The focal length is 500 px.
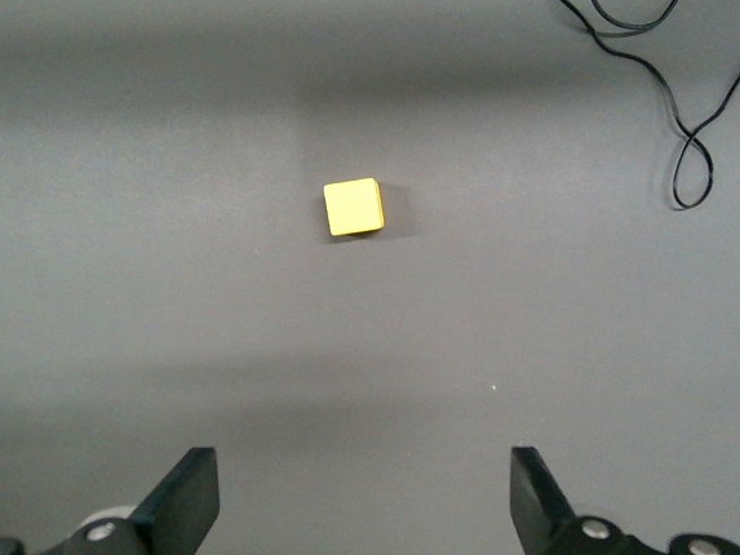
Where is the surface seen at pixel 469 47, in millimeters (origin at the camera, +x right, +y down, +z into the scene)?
(102, -235, 508)

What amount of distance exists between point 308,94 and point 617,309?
1.309 feet

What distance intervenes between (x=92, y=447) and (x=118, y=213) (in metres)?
0.282

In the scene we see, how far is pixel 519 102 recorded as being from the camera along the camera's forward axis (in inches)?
20.04

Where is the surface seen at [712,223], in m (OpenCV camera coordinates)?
(0.355, -0.056, 0.503)

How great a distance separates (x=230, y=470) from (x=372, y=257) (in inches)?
11.93

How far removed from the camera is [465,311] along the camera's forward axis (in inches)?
21.19

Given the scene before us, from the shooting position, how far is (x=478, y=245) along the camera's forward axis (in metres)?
0.529

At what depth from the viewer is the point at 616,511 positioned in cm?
54.7

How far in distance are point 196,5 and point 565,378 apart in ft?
1.832

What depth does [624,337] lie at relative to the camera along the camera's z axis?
52.5 cm

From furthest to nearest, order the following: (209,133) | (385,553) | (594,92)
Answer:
(385,553) > (209,133) > (594,92)

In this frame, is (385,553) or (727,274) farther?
(385,553)

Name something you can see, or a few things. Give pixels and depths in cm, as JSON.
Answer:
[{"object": "block", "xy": [354, 208], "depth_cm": 48.8}]

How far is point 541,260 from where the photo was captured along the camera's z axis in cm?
52.4

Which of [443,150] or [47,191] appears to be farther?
[47,191]

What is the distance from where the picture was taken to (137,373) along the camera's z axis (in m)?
0.584

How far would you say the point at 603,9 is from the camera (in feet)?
1.589
